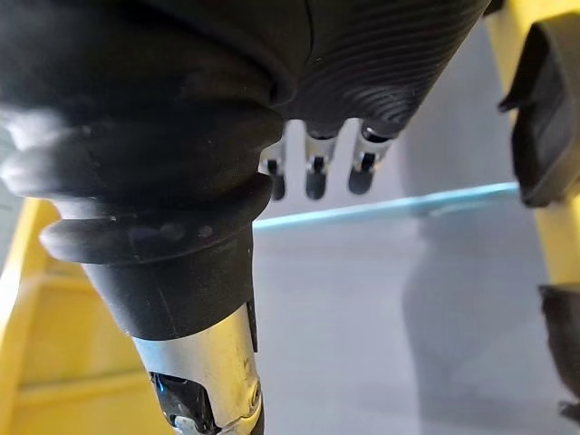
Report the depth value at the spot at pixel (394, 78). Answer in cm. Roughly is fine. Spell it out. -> nine centimetres
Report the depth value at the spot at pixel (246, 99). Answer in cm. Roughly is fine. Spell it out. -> six centimetres
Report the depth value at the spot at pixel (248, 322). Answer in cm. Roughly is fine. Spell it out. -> ten centimetres
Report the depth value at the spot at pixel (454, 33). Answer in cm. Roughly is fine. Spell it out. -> seven centimetres
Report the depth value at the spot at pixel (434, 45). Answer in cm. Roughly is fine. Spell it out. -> eight centimetres
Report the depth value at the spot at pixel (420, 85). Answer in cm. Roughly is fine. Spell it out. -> nine centimetres
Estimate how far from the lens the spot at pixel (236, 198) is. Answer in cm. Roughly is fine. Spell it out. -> seven centimetres
